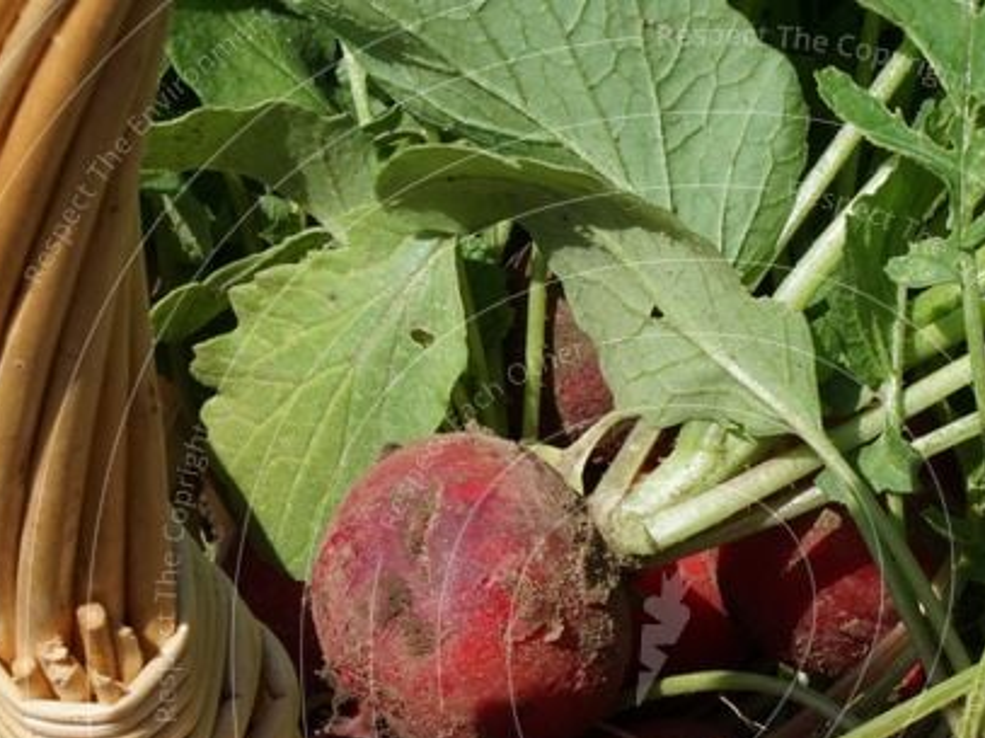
> Find the depth of the red radish at pixel (470, 601). Give it in centimetres. Reply in plain English.
Looks like 36.8 cm.
> Find the depth of the radish leaf at pixel (330, 378). Give it in centimetres. Reply in plain English.
Looks like 38.6 cm.
> Find the depth of pixel (386, 666). Give it in centimetres. Reply in plain English.
Looks like 37.2 cm.
> Find the depth of pixel (398, 390). Give it in centimetres. Reply in plain English.
Looks like 38.4 cm.
> Find the depth of pixel (252, 20). Give it in centimetres. Reply in plain English.
Looks like 38.5 cm.
> Find the depth of pixel (640, 313). Give it in centimetres. Reply in plain English.
Looks like 35.7 cm.
